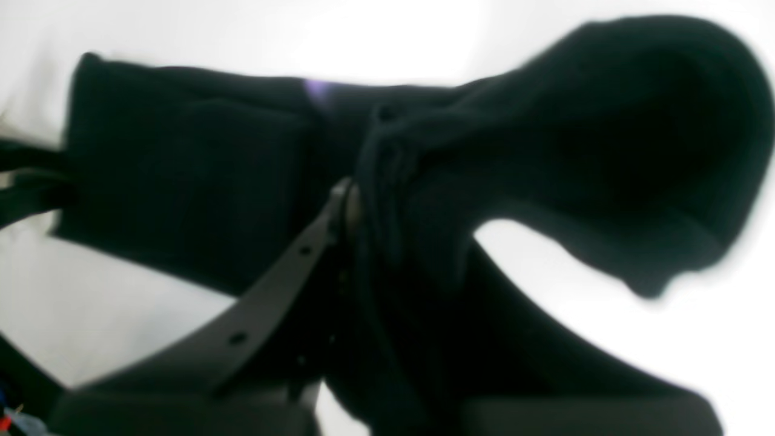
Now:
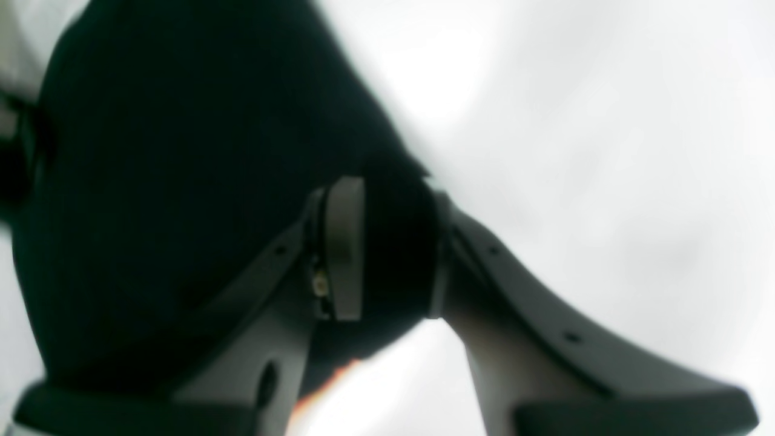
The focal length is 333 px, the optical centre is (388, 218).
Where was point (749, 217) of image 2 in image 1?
out of view
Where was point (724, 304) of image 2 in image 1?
[540, 41]
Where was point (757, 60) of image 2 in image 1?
out of view
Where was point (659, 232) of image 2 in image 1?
[483, 20]
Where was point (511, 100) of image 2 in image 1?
out of view
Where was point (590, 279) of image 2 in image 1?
[454, 65]
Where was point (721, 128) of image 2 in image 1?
out of view
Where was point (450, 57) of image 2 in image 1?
out of view
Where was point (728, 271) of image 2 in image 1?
[534, 22]
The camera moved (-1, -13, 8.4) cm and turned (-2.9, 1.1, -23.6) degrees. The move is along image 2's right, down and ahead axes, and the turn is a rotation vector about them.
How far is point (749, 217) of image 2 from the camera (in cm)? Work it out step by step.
In image 1: out of view, so can't triangulate
Estimated depth ≈ 16.2 cm
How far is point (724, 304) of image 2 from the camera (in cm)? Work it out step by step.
In image 1: (540, 41)
Lens distortion: small
With the camera's turn undone = (540, 41) rotated by (2.9, -1.1, 23.6) degrees = (598, 98)
Disparity in y = 98 - 304 = -206 px
Pixels from centre = 98 - 218 = -120 px
Depth = (focal length * move down - pixels from centre * move ahead) / disparity = (333 * (-13) - (-120) * 8.4) / (-206) = (-4329 - (-1008)) / (-206) = -3321 / (-206) = 16.1 cm
